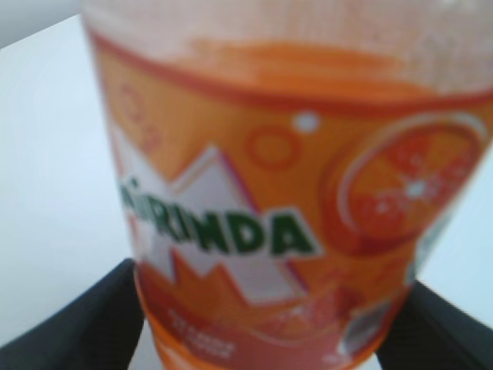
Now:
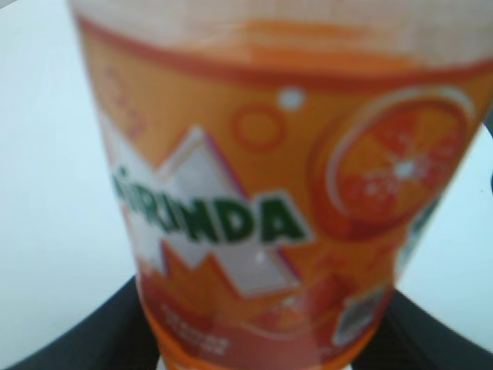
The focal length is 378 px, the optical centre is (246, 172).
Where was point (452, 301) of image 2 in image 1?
out of view
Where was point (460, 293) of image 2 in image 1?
out of view
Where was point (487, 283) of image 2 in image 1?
out of view
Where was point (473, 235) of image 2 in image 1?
out of view
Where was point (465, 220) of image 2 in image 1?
out of view
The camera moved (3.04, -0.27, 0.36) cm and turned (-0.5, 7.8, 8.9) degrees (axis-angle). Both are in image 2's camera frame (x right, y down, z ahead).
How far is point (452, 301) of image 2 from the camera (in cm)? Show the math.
Match in image 1: out of view, so can't triangulate
Estimated depth ≈ 20.6 cm
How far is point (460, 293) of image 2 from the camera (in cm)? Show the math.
Match in image 1: out of view, so can't triangulate
Estimated depth ≈ 21.0 cm
